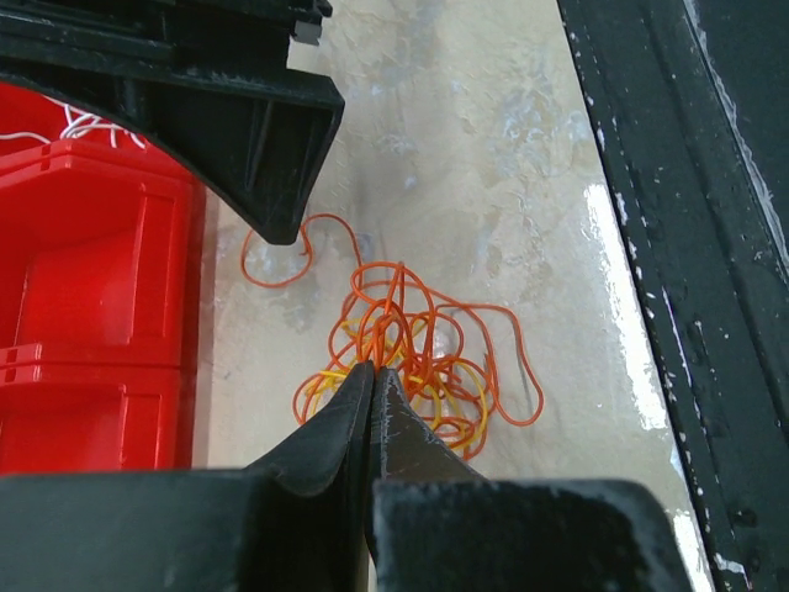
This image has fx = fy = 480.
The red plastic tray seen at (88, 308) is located 291 mm from the end effector's fingertips.
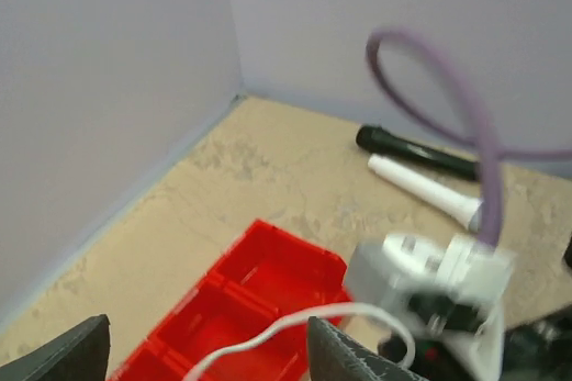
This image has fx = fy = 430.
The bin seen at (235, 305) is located 436 mm from the end effector's fingertips.
